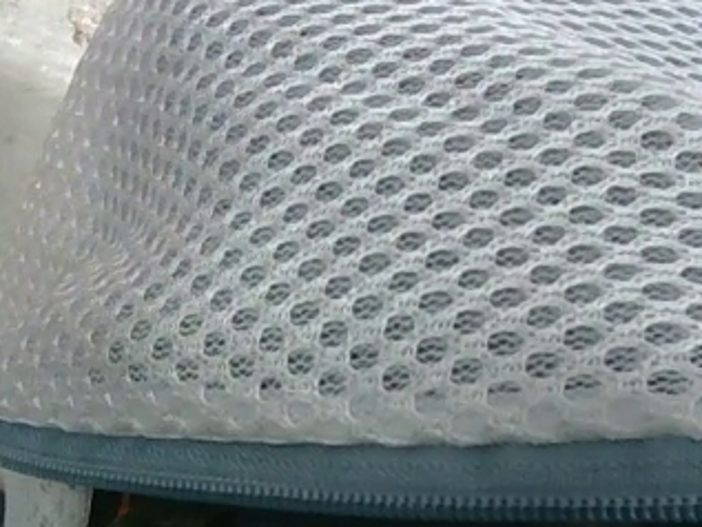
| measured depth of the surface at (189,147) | 13 cm |
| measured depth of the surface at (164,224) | 13 cm |
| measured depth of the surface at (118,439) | 11 cm |
